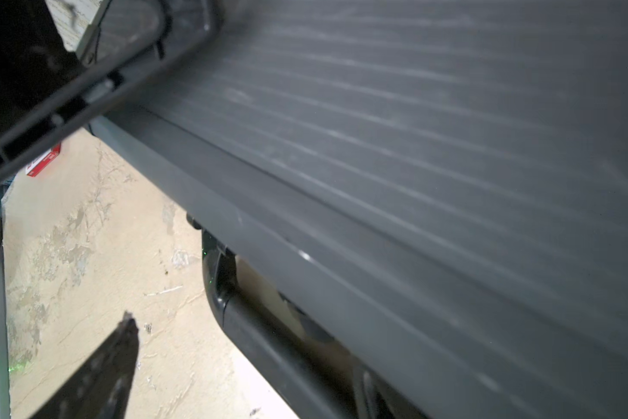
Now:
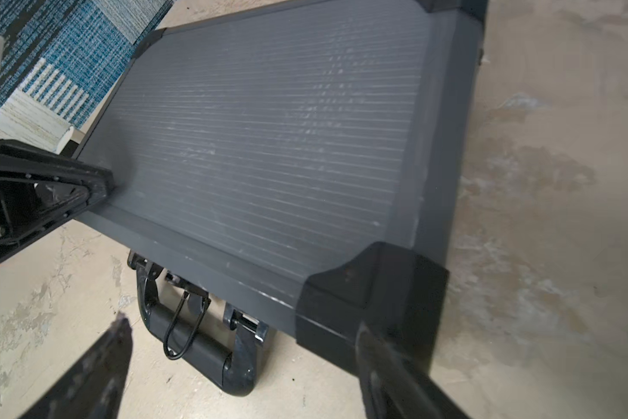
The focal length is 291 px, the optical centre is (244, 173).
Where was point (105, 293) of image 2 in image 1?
[153, 241]
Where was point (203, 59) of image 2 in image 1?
out of view
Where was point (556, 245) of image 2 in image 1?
out of view
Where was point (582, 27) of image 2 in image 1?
out of view
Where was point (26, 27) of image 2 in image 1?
out of view
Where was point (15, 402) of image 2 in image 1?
[53, 347]
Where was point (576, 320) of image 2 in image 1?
out of view
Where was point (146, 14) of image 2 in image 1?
out of view
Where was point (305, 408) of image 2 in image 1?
out of view
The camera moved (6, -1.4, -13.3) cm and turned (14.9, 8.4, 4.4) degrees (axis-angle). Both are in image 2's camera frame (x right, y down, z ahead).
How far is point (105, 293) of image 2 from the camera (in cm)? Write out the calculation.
Same point in image 1: (153, 241)
Lens distortion: small, but non-square pixels can throw off triangulation
Estimated depth: about 33.3 cm
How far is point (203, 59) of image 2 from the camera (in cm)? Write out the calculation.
Same point in image 1: out of view, so can't triangulate
Estimated depth: about 24.8 cm
